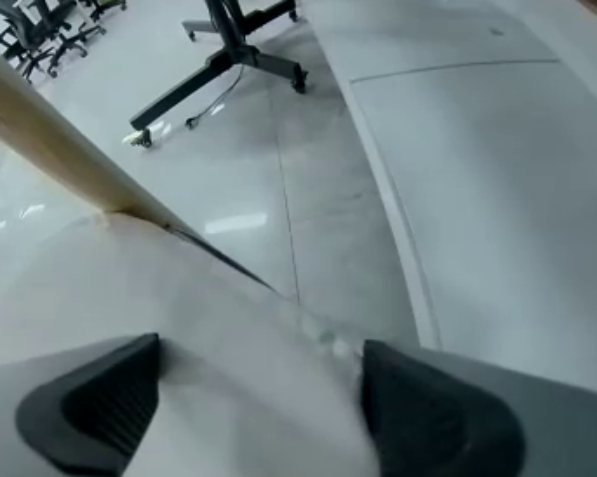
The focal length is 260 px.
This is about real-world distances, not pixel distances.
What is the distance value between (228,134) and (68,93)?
5.149 ft

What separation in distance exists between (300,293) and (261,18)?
1052 millimetres

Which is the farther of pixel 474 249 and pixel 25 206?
pixel 25 206

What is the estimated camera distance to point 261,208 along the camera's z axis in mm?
636

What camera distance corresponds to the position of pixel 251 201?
0.649 metres

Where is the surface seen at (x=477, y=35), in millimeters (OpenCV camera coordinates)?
(469, -489, 494)

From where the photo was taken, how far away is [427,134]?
41.4 cm

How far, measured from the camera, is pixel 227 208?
2.145ft

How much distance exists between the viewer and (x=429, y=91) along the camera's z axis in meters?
0.446

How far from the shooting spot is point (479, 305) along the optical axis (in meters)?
0.318

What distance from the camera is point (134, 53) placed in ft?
3.933

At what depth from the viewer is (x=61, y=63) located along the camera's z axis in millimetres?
1575

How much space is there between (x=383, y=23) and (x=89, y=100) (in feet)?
5.018

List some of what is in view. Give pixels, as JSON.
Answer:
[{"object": "white cushion fabric", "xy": [225, 469]}]

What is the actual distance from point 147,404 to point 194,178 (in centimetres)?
72.7

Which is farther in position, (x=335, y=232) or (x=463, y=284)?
(x=335, y=232)

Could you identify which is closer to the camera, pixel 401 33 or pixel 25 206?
pixel 401 33

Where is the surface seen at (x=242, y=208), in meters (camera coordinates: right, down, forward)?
(-0.140, -0.077, 0.646)
